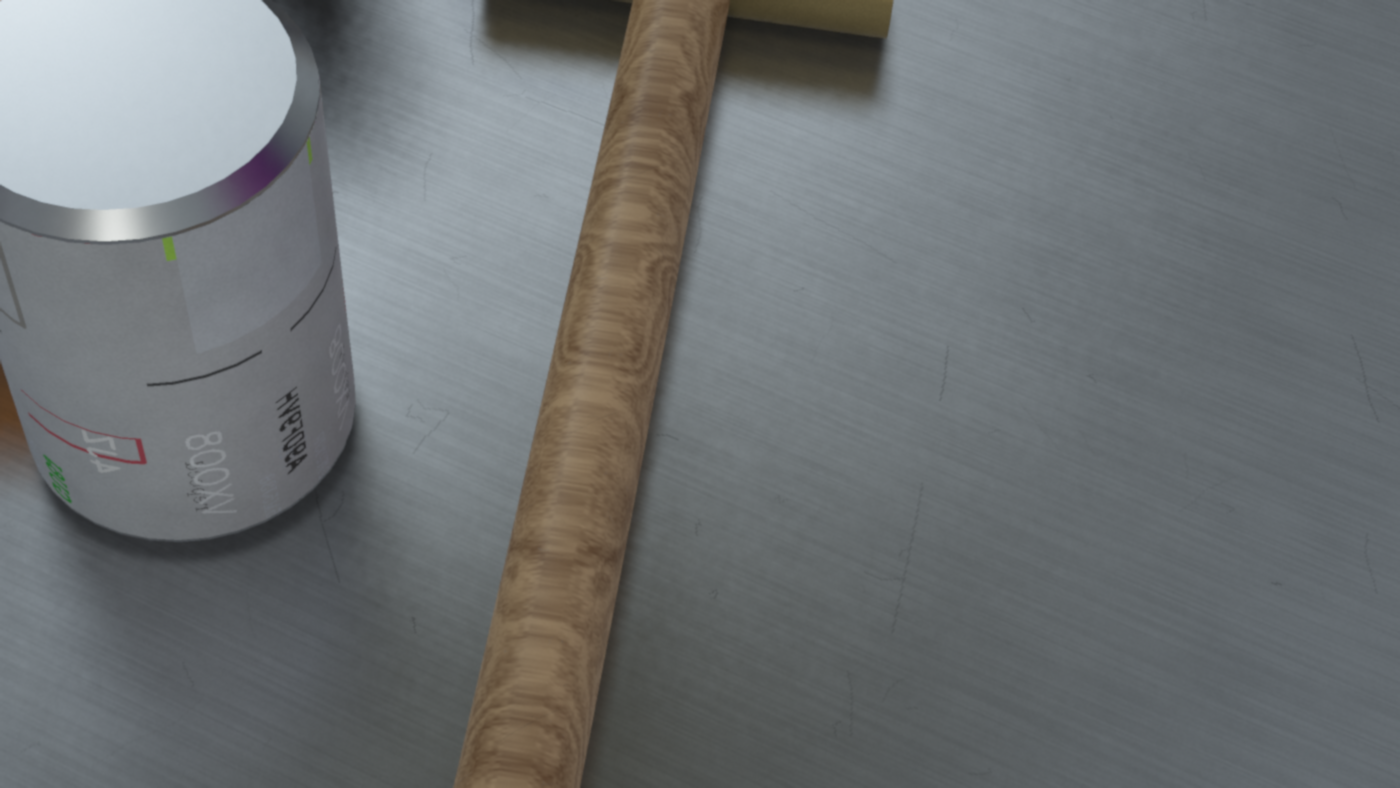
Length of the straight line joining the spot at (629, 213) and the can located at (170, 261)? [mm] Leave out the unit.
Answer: 138
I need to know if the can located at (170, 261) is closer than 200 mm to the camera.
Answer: no
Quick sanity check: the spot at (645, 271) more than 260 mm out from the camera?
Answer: yes
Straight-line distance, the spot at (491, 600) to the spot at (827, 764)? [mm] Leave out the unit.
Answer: 82
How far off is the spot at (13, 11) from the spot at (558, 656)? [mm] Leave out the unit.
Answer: 167
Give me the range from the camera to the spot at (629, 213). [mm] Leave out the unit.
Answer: 523
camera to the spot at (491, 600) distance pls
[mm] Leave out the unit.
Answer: 488
